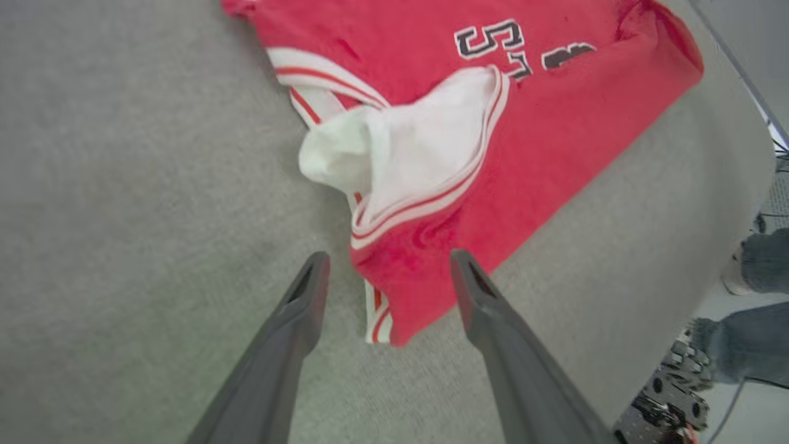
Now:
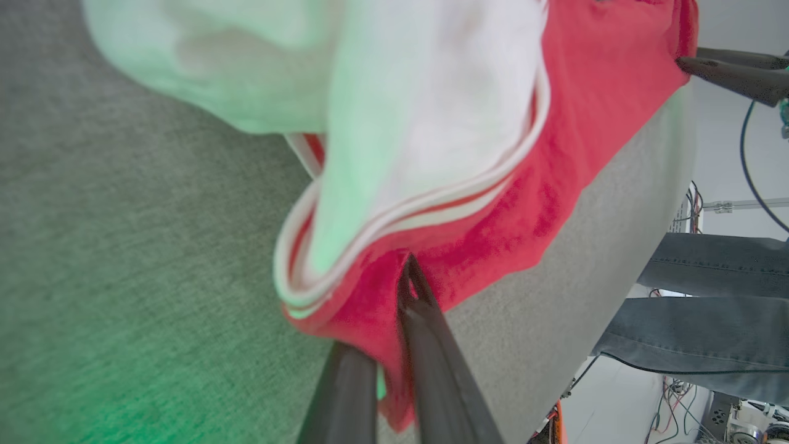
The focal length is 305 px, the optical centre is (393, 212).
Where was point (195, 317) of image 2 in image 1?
[352, 288]
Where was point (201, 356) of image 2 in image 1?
[356, 308]
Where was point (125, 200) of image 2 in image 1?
[322, 236]
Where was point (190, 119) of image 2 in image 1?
[343, 199]
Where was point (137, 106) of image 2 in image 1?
[323, 197]
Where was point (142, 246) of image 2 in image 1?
[329, 255]
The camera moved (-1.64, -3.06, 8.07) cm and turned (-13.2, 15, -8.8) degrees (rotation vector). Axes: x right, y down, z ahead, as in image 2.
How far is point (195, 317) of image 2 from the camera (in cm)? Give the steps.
Same point in image 1: (352, 288)
Lens distortion: small
Without the rotation = (352, 288) rotated by (13.2, -15, 8.8) degrees = (262, 205)
Parallax in y = 205 - 317 = -112 px
Pixels from centre = 205 - 212 = -7 px
Depth = (focal length · move down - pixels from centre · move ahead) / parallax = (305 · (-3.06) - (-7) · 8.07) / (-112) = (-933.3 - (-56.49)) / (-112) = -876.81 / (-112) = 7.8 cm
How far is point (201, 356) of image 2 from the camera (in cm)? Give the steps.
Same point in image 1: (356, 308)
Lens distortion: small
Without the rotation = (356, 308) rotated by (13.2, -15, 8.8) degrees = (264, 226)
Parallax in y = 226 - 356 = -130 px
Pixels from centre = 226 - 212 = 14 px
Depth = (focal length · move down - pixels from centre · move ahead) / parallax = (305 · (-3.06) - 14 · 8.07) / (-130) = (-933.3 - 112.98) / (-130) = -1046.28 / (-130) = 8.0 cm
